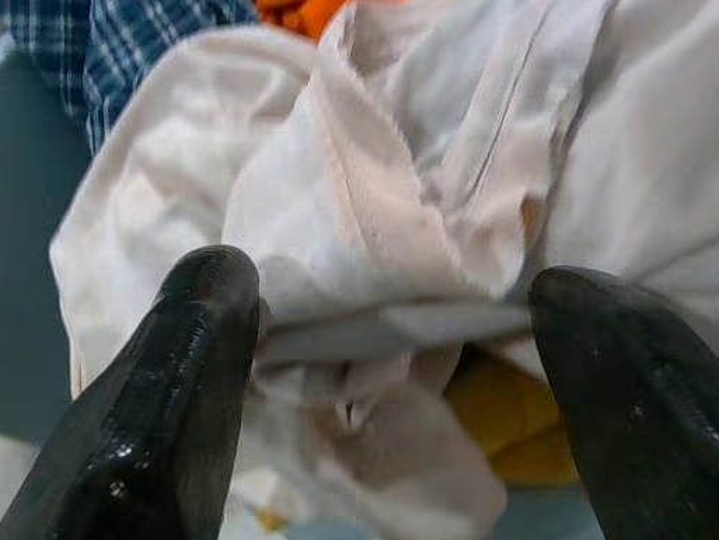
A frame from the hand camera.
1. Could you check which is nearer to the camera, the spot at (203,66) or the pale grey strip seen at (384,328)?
pale grey strip seen at (384,328)
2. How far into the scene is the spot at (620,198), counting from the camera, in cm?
10.2
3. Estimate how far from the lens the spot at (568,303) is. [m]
0.089
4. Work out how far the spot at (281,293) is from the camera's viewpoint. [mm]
112
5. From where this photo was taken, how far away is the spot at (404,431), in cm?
12.6
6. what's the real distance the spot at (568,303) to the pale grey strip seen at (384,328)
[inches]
1.4
